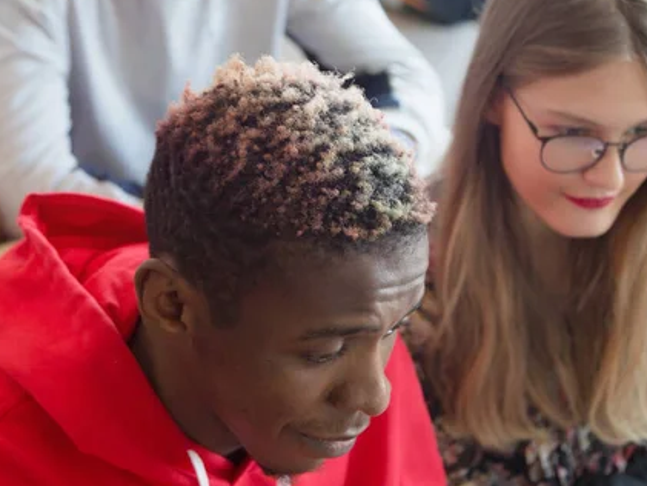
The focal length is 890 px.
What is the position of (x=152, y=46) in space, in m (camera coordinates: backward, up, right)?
(-1.46, 0.33, -0.28)

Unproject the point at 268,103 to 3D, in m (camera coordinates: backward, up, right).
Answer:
(-0.66, 0.10, -0.04)

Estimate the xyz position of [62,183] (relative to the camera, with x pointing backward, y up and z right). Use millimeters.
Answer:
(-1278, 86, -381)

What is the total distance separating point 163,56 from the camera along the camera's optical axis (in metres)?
1.46

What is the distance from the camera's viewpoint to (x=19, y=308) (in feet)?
2.70

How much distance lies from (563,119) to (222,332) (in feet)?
1.83

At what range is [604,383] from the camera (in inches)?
47.8

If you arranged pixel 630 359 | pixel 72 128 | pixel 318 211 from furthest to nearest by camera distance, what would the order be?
pixel 72 128, pixel 630 359, pixel 318 211

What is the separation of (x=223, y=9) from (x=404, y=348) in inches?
28.3

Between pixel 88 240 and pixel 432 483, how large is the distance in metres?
0.51

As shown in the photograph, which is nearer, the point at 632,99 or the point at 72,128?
the point at 632,99

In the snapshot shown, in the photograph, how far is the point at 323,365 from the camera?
70cm

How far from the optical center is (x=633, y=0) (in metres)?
1.05

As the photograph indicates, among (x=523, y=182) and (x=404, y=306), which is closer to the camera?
(x=404, y=306)

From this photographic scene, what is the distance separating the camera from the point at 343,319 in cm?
67

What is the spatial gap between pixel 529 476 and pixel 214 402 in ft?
2.14

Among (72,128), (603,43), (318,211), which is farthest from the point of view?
(72,128)

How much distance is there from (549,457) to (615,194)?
0.39 m

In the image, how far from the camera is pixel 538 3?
1.08m

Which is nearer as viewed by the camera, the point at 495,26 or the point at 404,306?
the point at 404,306

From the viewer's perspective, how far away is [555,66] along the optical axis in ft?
3.46

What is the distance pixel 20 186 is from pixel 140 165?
25 centimetres

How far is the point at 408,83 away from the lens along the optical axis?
157 cm
